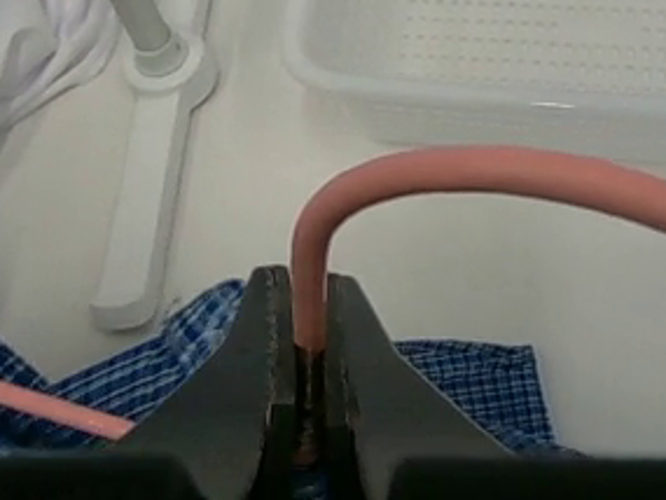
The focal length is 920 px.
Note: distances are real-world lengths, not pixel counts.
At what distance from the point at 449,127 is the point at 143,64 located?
20.6 centimetres

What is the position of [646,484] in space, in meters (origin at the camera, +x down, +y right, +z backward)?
(0.009, 0.012, -0.034)

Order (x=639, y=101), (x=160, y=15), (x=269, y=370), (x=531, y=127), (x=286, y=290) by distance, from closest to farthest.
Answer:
1. (x=269, y=370)
2. (x=286, y=290)
3. (x=639, y=101)
4. (x=531, y=127)
5. (x=160, y=15)

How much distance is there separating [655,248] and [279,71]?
0.861 feet

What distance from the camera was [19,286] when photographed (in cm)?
55.1

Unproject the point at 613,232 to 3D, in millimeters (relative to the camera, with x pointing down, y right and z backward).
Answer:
(-10, 158, -518)

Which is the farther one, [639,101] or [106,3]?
[106,3]

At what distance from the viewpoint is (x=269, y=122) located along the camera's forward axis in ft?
1.919

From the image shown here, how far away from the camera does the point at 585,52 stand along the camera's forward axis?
1.880 ft

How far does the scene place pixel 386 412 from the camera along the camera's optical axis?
0.091m

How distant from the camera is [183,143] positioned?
578mm

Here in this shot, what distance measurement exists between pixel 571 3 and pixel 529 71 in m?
0.063

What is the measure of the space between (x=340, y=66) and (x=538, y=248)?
0.153 m

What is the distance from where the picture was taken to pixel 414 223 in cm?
53.7

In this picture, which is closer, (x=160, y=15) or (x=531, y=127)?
(x=531, y=127)

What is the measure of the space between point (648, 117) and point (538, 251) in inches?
4.40

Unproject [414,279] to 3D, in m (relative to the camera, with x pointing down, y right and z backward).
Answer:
(0.016, 0.046, -0.520)

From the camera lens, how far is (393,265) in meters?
0.526

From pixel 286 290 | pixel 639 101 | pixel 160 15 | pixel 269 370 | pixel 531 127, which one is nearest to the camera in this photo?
pixel 269 370

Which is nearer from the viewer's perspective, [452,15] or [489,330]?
[489,330]

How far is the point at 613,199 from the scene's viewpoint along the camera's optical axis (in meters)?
0.094

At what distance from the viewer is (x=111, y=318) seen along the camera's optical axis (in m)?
0.515

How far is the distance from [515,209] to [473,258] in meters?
0.040
